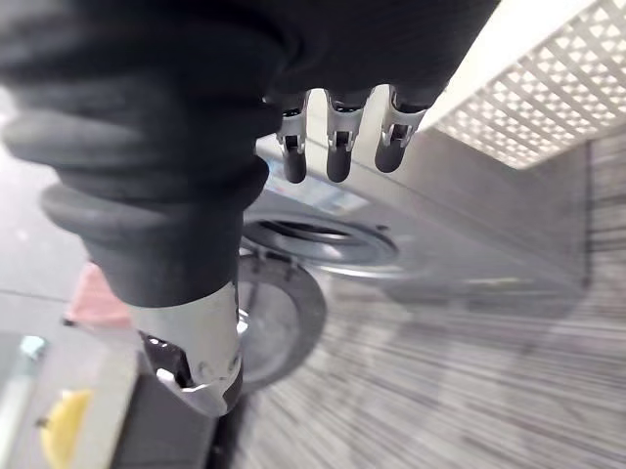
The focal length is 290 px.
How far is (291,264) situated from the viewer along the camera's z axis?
753 millimetres

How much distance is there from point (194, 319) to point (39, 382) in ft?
6.71

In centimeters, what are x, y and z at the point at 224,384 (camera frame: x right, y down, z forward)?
(-2.4, 4.1, 8.7)

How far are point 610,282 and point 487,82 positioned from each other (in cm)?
55.7

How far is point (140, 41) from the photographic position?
1.39 inches

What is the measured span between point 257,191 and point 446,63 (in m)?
0.05

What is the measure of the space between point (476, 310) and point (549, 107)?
62.2 cm

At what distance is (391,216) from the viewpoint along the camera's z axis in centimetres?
37.6

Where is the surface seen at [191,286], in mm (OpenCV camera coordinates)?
(-26, 9, 68)

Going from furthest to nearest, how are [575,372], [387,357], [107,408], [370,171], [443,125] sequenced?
[107,408] > [387,357] > [575,372] > [370,171] > [443,125]

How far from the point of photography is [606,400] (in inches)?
19.13

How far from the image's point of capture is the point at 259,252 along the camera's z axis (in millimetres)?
688

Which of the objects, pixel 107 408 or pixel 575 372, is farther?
pixel 107 408

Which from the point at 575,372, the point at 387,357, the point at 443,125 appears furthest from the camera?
the point at 387,357

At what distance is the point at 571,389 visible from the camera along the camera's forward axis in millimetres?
534

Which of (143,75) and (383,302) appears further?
(383,302)

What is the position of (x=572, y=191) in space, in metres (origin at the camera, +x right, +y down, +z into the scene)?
(0.540, -0.109, 0.589)

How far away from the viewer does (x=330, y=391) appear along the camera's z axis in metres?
1.14

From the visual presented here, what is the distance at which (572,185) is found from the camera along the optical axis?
59.3 centimetres

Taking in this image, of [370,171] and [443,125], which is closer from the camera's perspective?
[443,125]

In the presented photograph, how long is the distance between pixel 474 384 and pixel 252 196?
2.693 ft

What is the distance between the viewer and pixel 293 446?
1246 mm

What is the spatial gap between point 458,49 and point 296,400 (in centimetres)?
147.2
